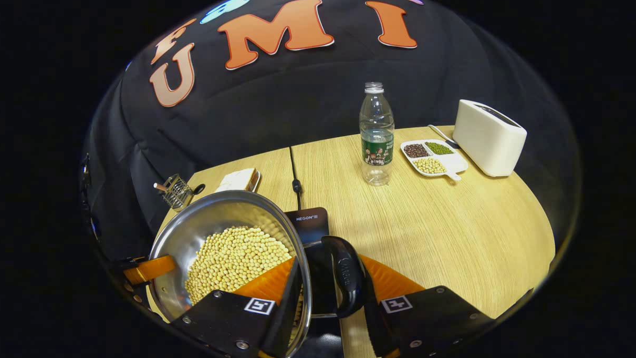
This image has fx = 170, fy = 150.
Q: The spot at pixel (211,265) from the pale wooden table near (461,228), distance?
A: Straight line: 16.3in.
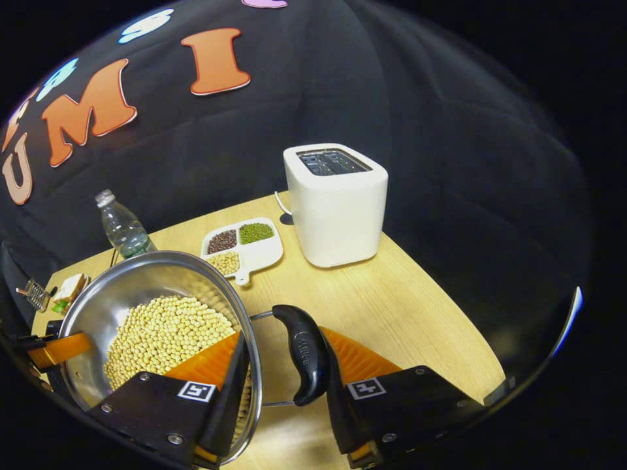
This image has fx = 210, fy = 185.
Q: The pot near (140,274) from the spot at pixel (258,278), distance?
A: Straight line: 7.3in.
